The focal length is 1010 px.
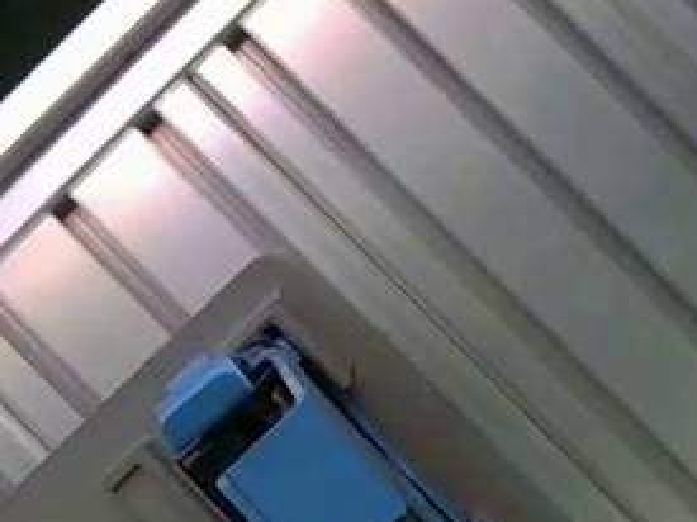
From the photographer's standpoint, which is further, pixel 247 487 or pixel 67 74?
pixel 67 74

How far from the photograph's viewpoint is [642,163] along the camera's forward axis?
33.4 cm

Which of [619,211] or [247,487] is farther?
[619,211]

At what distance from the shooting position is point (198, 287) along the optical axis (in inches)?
12.93

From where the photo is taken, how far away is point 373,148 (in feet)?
1.089

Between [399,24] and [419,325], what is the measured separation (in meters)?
0.101

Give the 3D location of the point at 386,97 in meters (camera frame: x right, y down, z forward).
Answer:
(0.013, -0.054, 0.332)

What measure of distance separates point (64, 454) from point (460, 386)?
129 millimetres

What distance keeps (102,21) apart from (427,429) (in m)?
0.171

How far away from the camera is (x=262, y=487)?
0.557 ft

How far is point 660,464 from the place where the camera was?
1.088 feet

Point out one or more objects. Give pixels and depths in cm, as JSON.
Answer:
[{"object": "blue carrier", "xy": [305, 487], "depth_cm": 17.0}]

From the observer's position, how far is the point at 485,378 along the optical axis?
1.085 feet

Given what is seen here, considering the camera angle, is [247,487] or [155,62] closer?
[247,487]

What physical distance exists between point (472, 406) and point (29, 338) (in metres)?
0.147

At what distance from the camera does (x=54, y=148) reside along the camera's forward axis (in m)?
0.329

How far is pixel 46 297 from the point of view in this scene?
327 millimetres

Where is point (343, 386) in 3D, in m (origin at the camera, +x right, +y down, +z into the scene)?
(-0.002, 0.039, 0.317)
